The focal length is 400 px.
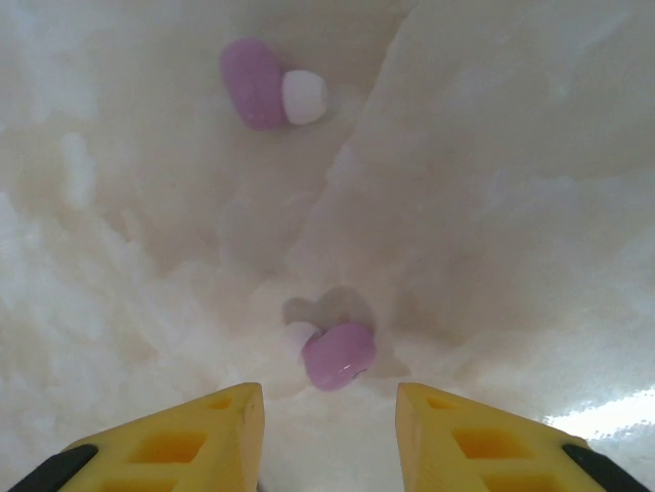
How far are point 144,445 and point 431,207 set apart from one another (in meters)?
0.078

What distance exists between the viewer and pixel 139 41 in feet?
0.383

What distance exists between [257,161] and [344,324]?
5.1cm

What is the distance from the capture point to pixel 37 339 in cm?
17.5

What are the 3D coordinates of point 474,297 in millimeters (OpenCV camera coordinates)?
(37, 12, 101)

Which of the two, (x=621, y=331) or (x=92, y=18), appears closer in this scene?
(x=621, y=331)

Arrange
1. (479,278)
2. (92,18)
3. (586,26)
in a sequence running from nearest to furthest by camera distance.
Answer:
(586,26)
(479,278)
(92,18)

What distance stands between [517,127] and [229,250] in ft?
0.279

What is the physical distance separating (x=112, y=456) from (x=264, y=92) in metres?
0.078

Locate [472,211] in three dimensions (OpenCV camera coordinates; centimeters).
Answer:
(3.4, -0.9, 9.5)

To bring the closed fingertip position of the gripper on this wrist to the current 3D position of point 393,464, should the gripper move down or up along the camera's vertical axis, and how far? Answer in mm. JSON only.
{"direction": "down", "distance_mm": 30}

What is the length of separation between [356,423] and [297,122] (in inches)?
3.54

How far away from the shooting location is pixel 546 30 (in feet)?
0.266

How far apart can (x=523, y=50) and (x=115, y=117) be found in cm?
11.7

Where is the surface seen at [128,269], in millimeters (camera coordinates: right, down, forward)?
(-71, 7, 143)

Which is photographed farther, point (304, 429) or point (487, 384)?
point (304, 429)

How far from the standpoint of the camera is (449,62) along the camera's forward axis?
0.089 metres

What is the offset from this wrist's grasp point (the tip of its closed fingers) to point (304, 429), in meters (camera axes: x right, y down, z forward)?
(-0.008, 0.024, 0.039)

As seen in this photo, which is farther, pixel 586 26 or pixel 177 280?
pixel 177 280

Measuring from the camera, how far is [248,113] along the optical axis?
0.317ft

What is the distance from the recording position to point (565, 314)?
9.4 cm

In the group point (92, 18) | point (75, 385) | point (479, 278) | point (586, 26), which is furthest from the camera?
point (75, 385)

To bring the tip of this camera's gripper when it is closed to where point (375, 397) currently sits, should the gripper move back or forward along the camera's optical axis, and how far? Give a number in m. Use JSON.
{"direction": "forward", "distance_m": 0.026}

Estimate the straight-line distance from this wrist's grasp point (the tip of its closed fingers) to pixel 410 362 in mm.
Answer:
29

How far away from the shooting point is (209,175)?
0.120 m

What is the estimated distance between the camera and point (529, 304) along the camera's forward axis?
9.6cm

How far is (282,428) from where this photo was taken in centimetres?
13.6
